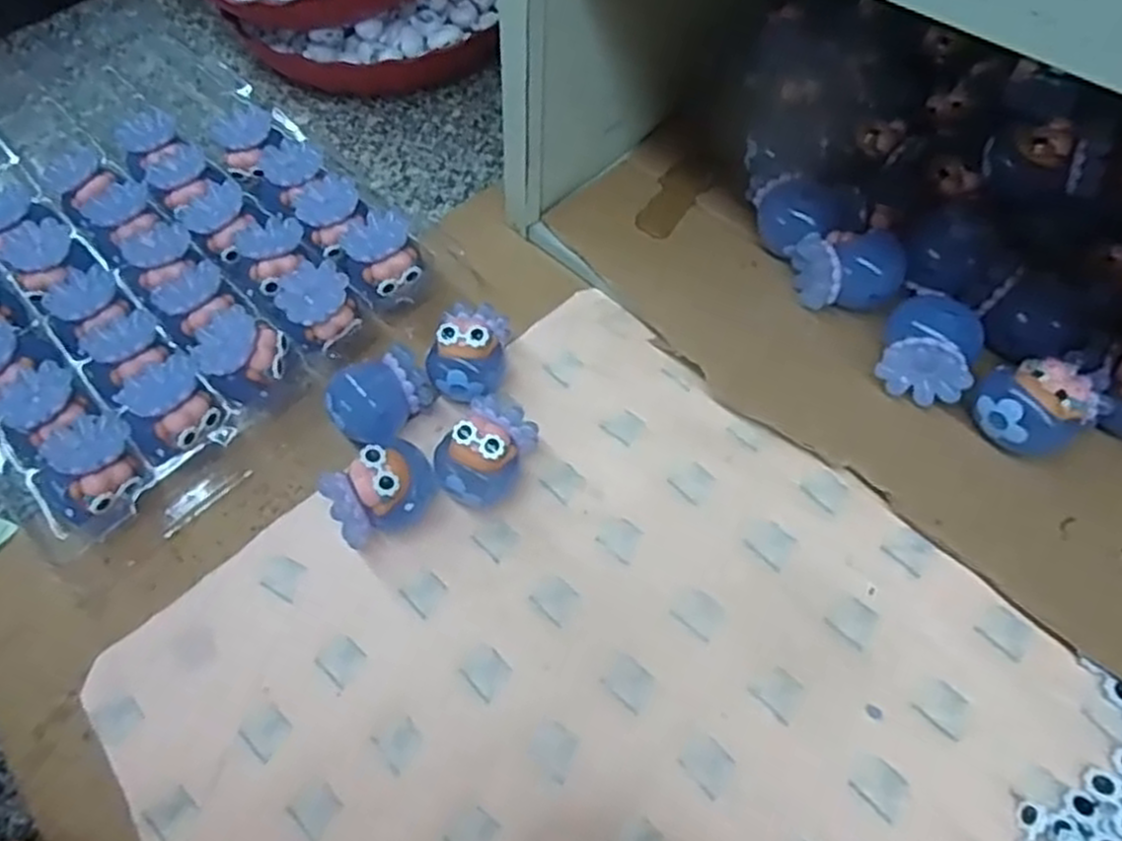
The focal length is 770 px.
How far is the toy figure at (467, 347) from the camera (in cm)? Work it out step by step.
Opposite edges: (466, 304), (466, 404)
Actual size: about 5.2 cm
Size in the image = 404 - 304 = 100 px
Depth = focal length * actual size / size in the image = 770 * 5.2 / 100 = 40.0 cm
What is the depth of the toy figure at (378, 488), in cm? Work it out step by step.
Opposite edges: (330, 515), (431, 465)
Actual size: about 5.3 cm
Size in the image = sqrt((431 - 330)^2 + (515 - 465)^2) = 113 px
Depth = focal length * actual size / size in the image = 770 * 5.3 / 113 = 36.1 cm
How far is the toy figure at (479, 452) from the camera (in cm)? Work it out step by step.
Opposite edges: (520, 406), (450, 497)
Actual size: about 5.5 cm
Size in the image = sqrt((520 - 450)^2 + (497 - 406)^2) = 115 px
Depth = focal length * actual size / size in the image = 770 * 5.5 / 115 = 36.8 cm
